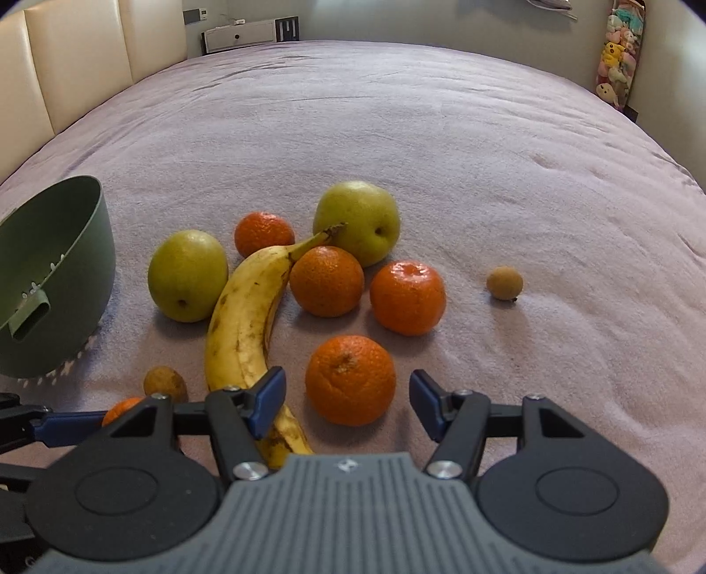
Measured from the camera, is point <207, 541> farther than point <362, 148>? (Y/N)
N
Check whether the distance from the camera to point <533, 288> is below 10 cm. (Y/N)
N
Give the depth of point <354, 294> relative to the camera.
about 19.9 cm
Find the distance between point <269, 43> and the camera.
about 137.8 cm
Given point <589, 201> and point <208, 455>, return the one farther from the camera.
point <589, 201>
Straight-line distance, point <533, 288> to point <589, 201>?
about 20.1 cm
